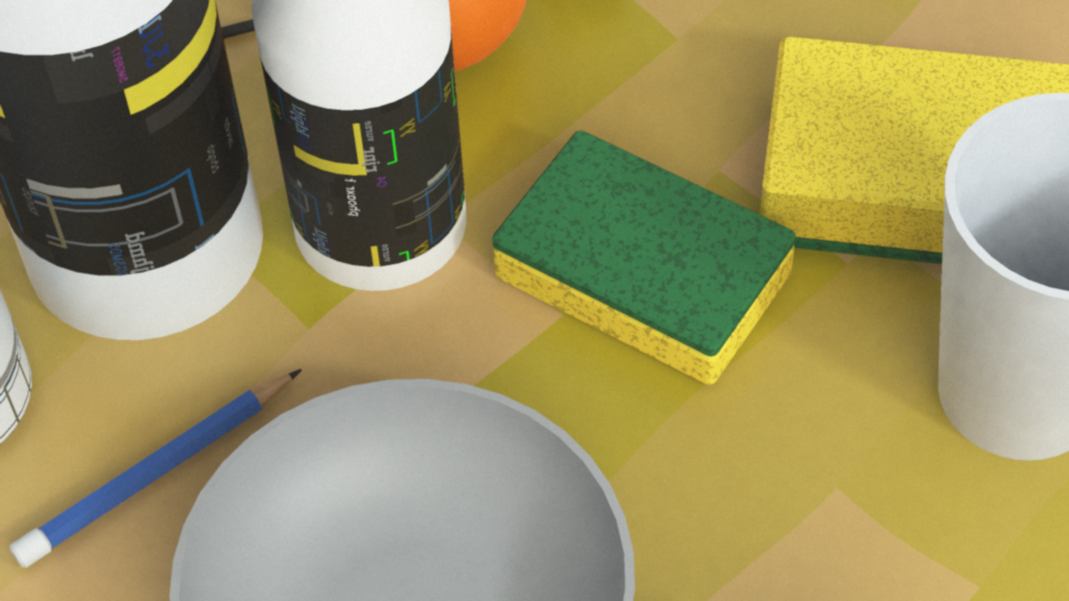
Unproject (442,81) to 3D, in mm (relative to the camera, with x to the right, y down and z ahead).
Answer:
(-31, -73, 726)

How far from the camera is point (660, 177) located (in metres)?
0.79

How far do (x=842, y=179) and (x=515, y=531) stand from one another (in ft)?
0.57

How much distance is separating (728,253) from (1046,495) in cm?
13.7

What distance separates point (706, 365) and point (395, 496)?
0.384 feet

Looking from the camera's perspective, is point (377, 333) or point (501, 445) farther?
point (377, 333)

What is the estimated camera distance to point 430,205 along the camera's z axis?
766mm

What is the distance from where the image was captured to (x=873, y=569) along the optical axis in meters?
0.72

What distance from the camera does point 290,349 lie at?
0.78 metres

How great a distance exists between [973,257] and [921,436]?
4.32 inches

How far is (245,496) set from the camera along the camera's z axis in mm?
718

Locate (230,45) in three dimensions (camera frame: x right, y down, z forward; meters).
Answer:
(-0.121, -0.101, 0.864)

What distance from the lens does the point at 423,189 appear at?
756 millimetres

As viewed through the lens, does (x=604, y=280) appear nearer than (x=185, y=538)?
No

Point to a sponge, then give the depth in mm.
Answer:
(644, 255), 770 mm

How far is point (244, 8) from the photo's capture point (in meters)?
0.88

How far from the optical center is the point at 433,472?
0.74 metres

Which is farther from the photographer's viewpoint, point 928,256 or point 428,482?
point 928,256
